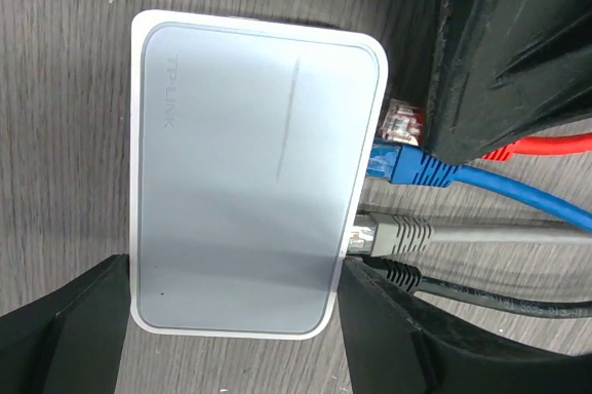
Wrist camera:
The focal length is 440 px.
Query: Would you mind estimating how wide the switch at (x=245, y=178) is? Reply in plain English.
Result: I'd say 6.9 cm.
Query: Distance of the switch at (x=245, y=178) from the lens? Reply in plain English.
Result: It's about 13.1 cm away.
